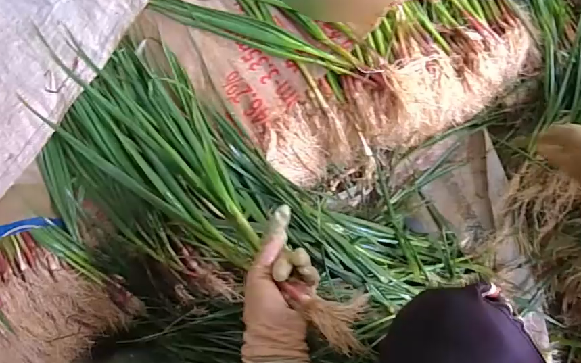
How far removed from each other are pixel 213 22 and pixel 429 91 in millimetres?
354

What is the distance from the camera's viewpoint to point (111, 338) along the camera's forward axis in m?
0.583

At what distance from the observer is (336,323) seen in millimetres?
417

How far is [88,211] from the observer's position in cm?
58.5

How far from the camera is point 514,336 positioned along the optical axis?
0.806ft

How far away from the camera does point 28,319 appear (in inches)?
18.28

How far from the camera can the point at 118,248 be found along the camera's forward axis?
1.930ft

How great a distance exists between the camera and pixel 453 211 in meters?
0.737

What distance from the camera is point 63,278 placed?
506mm

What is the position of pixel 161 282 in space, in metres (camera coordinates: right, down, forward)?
(-0.210, 0.157, 0.626)

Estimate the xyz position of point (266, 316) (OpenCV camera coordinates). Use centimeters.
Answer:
(-2.8, 13.4, 40.0)

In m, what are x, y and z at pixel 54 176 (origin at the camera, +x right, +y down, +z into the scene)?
(-0.355, -0.008, 0.547)

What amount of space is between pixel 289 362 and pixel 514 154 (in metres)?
0.597

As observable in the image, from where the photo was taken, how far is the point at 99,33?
1.746ft

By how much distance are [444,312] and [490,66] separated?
0.508 metres
